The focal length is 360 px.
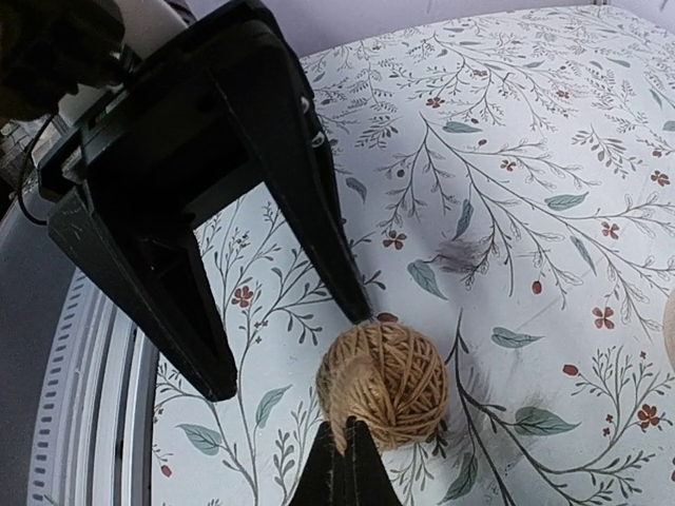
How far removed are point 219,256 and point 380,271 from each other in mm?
121

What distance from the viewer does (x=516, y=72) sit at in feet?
1.02

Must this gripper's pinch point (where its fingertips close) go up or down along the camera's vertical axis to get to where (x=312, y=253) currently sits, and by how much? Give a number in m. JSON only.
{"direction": "up", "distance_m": 0.052}

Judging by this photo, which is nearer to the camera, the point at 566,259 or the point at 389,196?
the point at 566,259

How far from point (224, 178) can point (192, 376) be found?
74mm

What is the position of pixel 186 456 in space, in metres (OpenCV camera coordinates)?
(-0.086, 0.116, 0.167)

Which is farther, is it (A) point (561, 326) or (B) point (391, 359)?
(A) point (561, 326)

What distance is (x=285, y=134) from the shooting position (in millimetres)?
86

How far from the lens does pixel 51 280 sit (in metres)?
0.31

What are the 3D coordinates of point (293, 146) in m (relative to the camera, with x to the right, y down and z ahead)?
(-0.011, -0.026, 0.087)

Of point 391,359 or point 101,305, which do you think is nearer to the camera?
point 391,359

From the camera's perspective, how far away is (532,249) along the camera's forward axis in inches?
7.46

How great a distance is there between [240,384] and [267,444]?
0.04m

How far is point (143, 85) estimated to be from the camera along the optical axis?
89 millimetres

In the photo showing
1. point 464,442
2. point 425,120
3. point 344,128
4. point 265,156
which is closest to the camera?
point 265,156

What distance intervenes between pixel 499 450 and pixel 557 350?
57 mm

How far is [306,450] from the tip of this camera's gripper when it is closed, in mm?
80

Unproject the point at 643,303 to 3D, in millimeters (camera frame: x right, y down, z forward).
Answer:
(167, 29, 147)

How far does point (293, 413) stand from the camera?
0.17 meters

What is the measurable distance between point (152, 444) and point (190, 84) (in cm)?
19.9

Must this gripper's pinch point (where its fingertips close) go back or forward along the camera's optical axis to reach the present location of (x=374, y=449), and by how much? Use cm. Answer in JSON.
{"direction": "back", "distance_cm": 1.8}

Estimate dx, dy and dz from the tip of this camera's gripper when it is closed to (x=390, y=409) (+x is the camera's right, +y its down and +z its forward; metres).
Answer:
(0.016, 0.002, 0.021)

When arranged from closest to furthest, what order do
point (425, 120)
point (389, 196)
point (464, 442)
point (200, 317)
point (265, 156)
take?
point (265, 156) → point (200, 317) → point (464, 442) → point (389, 196) → point (425, 120)

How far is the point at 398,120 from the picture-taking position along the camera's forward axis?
30.1 centimetres

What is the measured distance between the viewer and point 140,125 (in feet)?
0.29

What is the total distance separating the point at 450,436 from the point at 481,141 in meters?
0.21

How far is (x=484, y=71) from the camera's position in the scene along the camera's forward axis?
1.063 ft
